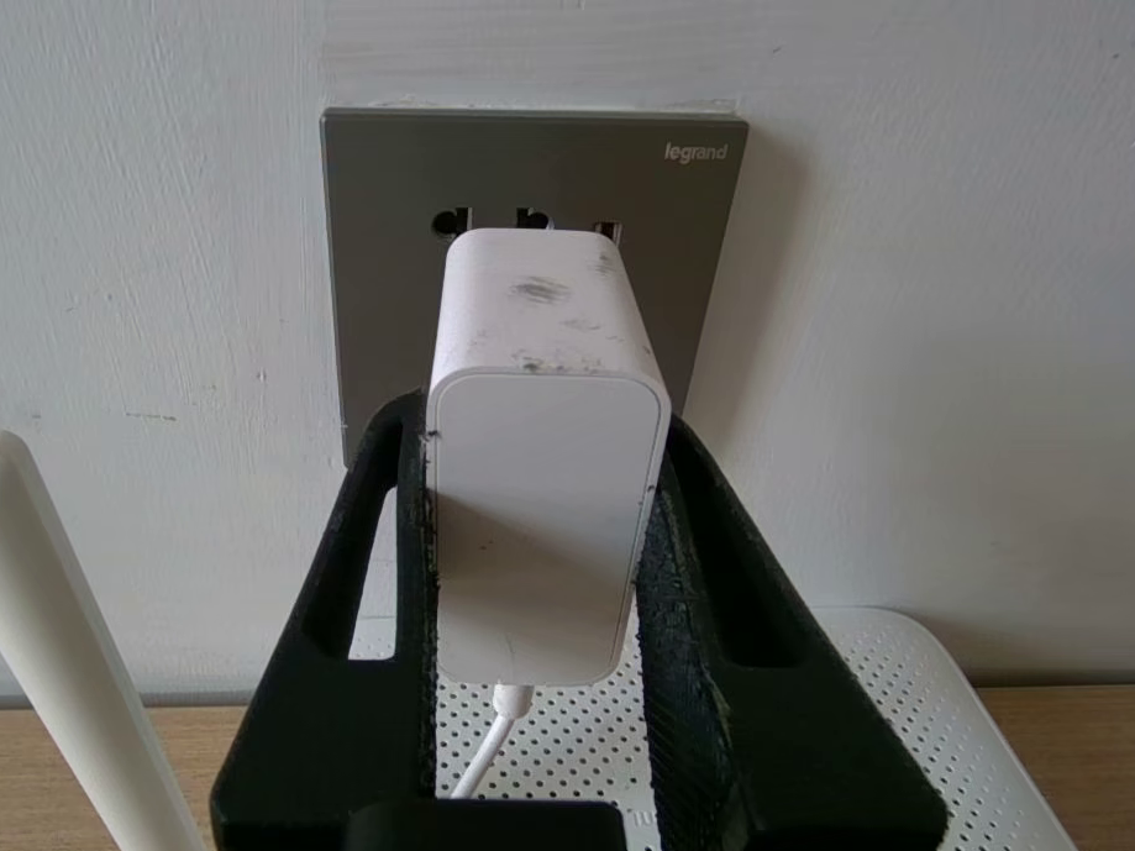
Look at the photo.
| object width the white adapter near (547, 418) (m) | 0.027 |
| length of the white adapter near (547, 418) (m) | 0.068 |
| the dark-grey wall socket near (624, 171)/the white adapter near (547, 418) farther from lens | dark-grey wall socket |
